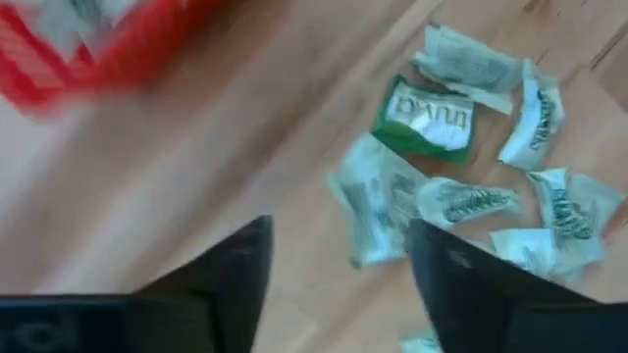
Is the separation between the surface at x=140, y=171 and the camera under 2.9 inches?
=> nope
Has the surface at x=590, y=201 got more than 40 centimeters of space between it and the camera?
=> nope
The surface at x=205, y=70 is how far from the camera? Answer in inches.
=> 6.5 inches
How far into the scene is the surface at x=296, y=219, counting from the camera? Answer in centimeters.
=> 17.8 centimeters
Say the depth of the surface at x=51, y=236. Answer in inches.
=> 6.8 inches
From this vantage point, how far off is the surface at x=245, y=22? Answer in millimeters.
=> 164 millimeters
